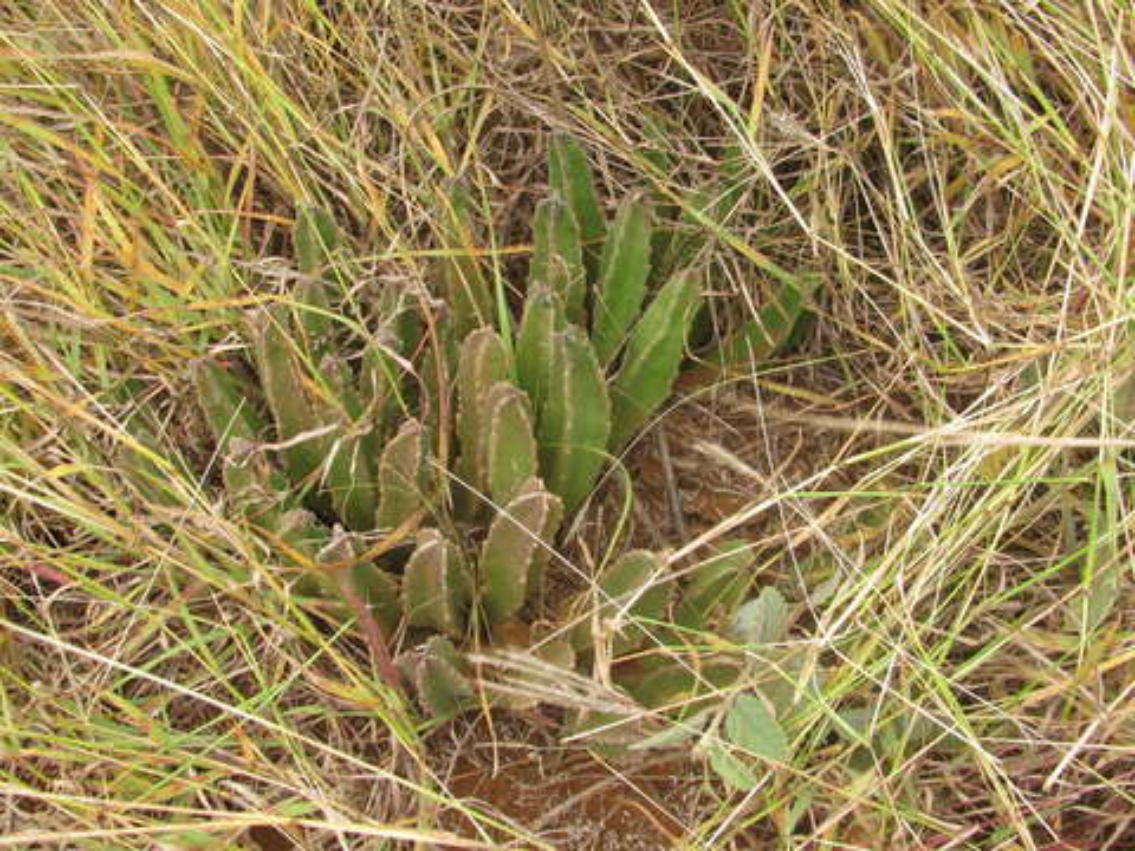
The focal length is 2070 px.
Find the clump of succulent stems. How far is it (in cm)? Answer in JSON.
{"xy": [476, 459], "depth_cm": 135.5}
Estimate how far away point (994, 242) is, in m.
1.430
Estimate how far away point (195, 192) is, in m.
1.446
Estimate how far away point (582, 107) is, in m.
1.514
